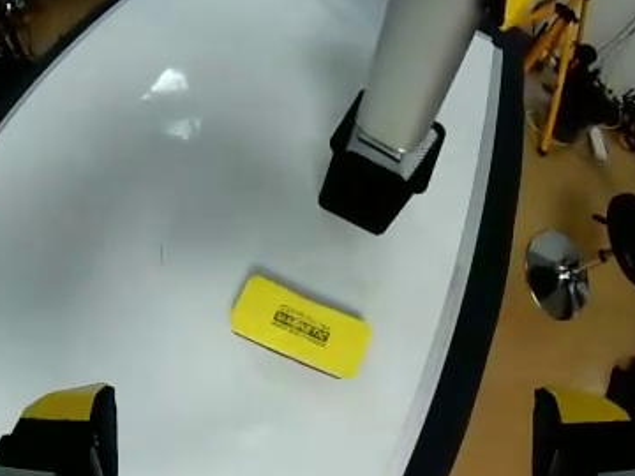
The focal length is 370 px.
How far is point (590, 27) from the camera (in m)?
1.620
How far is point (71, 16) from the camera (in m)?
1.408
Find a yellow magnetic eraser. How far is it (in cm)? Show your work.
Position in the image: (306, 330)
Endpoints: (238, 300), (364, 355)
Size in the image = √((364 − 238)² + (355 − 300)²) = 137 px
True size ≈ 10.9 cm
Distance from the camera = focal length × true size ÷ size in the image = 370 × 10.9 ÷ 137 = 29.4 cm
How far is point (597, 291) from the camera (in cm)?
132.0
